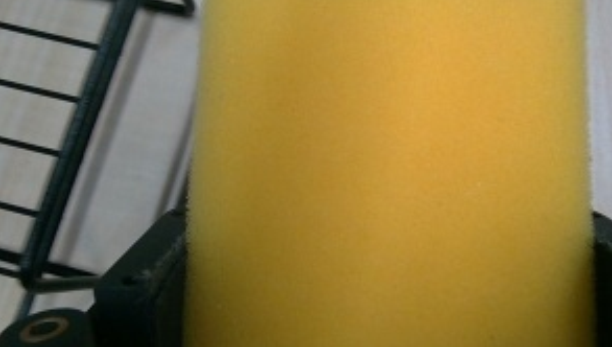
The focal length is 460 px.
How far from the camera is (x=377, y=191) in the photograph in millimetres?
69

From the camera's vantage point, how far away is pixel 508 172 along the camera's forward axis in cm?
7.0

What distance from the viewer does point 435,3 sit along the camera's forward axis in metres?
0.071

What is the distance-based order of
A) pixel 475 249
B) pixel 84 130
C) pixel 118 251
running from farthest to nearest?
pixel 118 251 > pixel 84 130 > pixel 475 249

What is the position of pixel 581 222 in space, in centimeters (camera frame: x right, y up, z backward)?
(4.7, -0.8, -7.3)

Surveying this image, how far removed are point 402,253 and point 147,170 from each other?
125 mm

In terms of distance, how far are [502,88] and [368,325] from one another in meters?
0.043

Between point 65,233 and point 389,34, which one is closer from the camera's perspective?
point 389,34

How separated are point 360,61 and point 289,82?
1.1 centimetres

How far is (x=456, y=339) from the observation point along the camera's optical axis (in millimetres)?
68

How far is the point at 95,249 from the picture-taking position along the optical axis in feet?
0.538

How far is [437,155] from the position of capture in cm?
6.9

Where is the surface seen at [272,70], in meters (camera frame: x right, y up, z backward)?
(-0.005, 0.016, -0.073)

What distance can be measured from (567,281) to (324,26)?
0.057 meters

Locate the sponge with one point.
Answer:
(387,199)

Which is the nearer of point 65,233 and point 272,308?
point 272,308

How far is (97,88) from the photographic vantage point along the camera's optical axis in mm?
131

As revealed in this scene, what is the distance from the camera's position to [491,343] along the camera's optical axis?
0.068m
